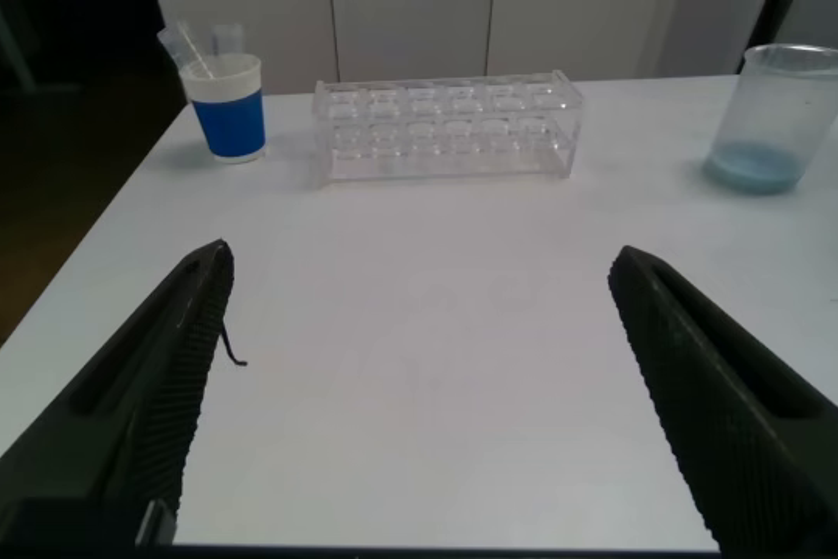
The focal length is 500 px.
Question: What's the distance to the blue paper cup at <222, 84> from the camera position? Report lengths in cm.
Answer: 46.4 cm.

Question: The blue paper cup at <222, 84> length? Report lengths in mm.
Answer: 105 mm.

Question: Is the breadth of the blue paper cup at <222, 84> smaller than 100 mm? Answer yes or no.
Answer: Yes.

